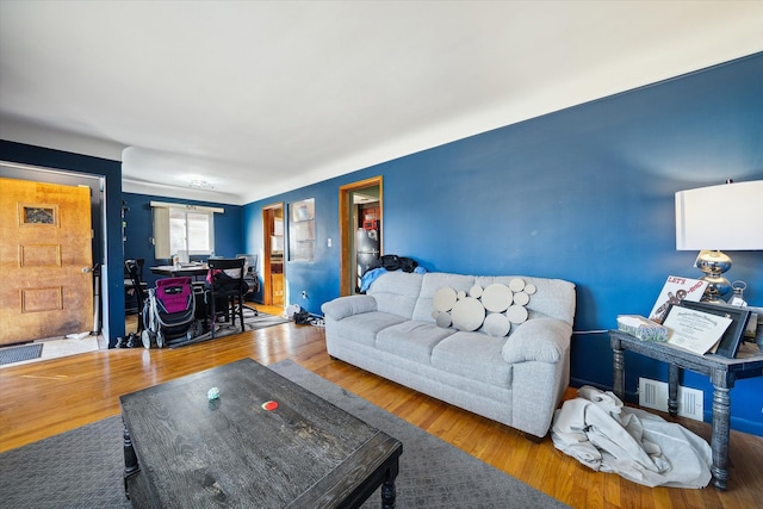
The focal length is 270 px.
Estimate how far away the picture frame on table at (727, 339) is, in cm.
137.8
